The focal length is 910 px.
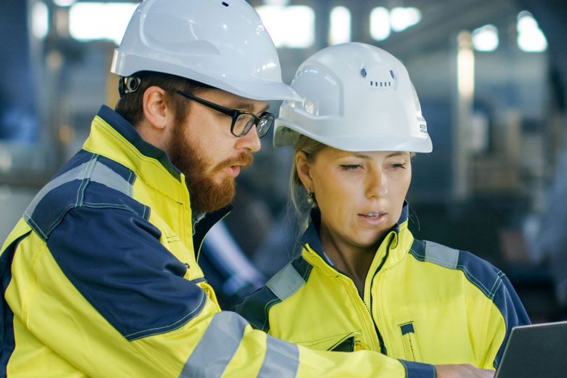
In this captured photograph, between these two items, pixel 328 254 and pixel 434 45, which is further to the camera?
pixel 434 45

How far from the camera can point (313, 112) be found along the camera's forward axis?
1.72 m

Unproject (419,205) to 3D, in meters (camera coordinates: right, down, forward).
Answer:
(1.47, 0.18, 9.88)

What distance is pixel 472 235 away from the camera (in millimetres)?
6761

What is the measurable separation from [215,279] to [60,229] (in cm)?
403

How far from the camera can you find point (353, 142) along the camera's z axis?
1641 millimetres

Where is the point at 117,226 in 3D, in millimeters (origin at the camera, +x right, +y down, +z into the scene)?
(-235, 54, 1311)

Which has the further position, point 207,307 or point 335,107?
point 335,107

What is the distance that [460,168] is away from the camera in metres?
12.0

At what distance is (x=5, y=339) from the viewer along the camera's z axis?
4.65 ft

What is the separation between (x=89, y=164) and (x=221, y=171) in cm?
24

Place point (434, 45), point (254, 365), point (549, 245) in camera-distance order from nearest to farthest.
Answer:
1. point (254, 365)
2. point (549, 245)
3. point (434, 45)

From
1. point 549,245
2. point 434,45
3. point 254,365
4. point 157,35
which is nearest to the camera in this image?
point 254,365

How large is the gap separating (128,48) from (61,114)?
867cm

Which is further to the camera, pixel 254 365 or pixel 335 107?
pixel 335 107

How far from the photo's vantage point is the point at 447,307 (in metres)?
1.54

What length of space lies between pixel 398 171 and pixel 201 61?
1.35ft

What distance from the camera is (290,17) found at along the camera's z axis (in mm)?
13832

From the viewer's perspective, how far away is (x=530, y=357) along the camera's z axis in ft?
4.09

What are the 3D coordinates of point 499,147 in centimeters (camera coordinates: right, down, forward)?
(286, -56, 1202)

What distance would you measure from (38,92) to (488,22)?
6303mm

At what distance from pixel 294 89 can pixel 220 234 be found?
358 centimetres

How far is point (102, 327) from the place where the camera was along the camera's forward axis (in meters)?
1.31
